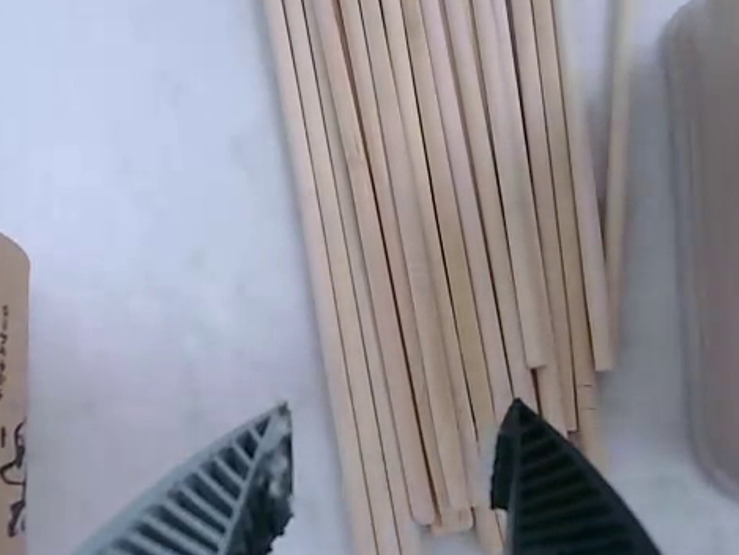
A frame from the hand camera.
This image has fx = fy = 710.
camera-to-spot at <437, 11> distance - 8.2 in.
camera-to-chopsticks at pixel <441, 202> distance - 7.7 in.
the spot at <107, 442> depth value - 7.2 in.
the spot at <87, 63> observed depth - 8.4 in.
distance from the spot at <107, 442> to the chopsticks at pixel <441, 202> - 4.3 in.
